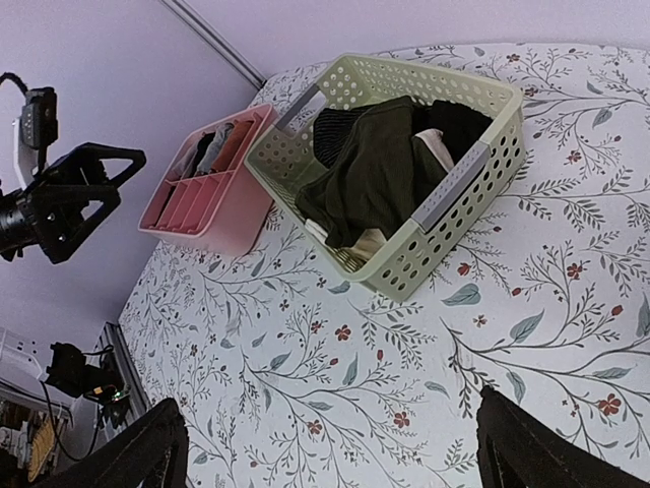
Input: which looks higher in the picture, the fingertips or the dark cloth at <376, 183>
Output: The dark cloth at <376, 183> is higher in the picture.
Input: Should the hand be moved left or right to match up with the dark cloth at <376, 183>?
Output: right
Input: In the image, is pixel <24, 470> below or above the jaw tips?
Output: Pixel <24, 470> appears below the jaw tips in the image.
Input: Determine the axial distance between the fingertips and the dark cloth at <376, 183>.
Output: I'd say 22.9 cm.
